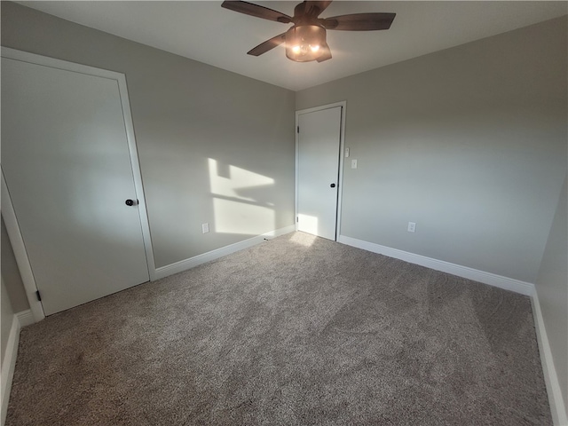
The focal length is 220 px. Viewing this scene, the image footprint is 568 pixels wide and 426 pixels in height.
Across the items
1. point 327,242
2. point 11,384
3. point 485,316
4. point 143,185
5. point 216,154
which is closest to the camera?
point 11,384

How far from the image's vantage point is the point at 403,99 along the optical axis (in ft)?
8.29

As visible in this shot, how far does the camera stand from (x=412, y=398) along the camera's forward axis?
4.01ft

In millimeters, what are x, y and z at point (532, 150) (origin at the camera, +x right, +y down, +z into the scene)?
(2123, -535, 1907)

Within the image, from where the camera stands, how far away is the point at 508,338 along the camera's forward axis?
5.27 ft

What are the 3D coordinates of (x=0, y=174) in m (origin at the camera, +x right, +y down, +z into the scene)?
(-1.98, -0.27, 1.56)

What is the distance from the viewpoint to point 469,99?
213 cm

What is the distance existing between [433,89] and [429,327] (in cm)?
229

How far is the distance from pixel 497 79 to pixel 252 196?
9.23ft

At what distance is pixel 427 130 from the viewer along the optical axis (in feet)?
7.96

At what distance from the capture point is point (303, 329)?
67.6 inches

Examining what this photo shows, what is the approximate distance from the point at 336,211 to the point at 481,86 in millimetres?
2020

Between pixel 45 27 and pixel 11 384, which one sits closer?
pixel 11 384

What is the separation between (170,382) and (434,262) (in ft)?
9.02

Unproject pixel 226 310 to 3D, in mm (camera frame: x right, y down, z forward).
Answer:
(-499, 847, 1943)

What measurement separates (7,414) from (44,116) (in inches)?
74.3

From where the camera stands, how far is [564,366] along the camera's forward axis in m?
1.15

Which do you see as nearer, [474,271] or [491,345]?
[491,345]

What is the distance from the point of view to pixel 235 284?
2.34 m

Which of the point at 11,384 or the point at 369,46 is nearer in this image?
the point at 11,384

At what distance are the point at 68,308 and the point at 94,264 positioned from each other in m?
0.42

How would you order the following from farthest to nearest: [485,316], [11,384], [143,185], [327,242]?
[327,242]
[143,185]
[485,316]
[11,384]

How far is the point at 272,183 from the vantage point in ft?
11.3
